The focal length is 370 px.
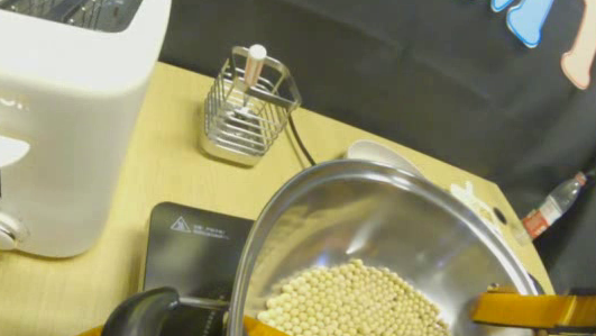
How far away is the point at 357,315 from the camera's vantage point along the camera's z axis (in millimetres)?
231

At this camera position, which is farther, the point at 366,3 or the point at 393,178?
the point at 366,3

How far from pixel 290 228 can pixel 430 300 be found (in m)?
0.168

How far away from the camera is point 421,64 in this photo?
23.64 inches

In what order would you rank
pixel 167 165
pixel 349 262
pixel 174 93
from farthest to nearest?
pixel 174 93 > pixel 167 165 > pixel 349 262

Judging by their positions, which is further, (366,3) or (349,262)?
(366,3)

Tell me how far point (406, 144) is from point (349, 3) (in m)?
0.360

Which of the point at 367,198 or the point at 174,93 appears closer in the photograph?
the point at 367,198

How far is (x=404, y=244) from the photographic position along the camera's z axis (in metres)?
0.293

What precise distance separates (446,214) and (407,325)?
106 mm

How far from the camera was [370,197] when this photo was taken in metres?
0.271

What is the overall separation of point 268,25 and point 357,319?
43.5 cm

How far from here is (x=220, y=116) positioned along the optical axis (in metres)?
0.384

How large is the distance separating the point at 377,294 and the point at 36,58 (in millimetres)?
276

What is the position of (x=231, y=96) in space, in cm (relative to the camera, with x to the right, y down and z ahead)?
(-7.2, -9.2, 39.1)

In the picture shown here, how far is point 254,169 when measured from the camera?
1.402 feet

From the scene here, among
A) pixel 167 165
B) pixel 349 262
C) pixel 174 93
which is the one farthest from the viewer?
pixel 174 93

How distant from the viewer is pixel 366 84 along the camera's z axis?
602 millimetres

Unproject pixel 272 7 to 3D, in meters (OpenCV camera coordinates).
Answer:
(-0.023, -0.252, 0.458)

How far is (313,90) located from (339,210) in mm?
374

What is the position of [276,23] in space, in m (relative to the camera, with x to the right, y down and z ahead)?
(-0.019, -0.233, 0.479)

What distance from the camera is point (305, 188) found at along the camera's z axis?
21.4 cm

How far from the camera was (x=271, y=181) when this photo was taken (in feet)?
1.405
